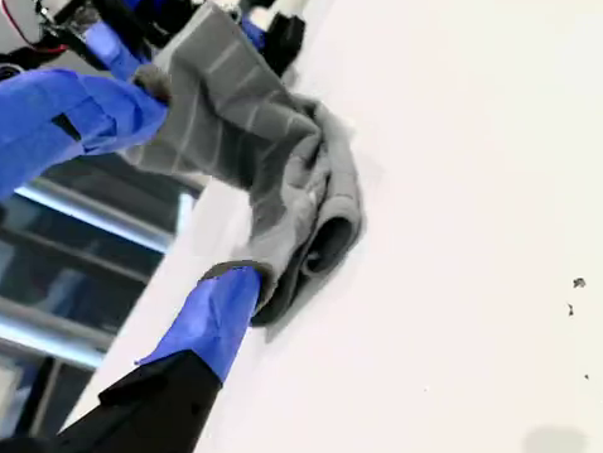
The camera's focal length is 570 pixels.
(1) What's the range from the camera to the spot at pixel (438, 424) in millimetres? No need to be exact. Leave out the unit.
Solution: 186
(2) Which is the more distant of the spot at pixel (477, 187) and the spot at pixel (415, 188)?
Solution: spot at pixel (415, 188)
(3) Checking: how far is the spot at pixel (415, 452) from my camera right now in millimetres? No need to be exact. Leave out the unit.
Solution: 189
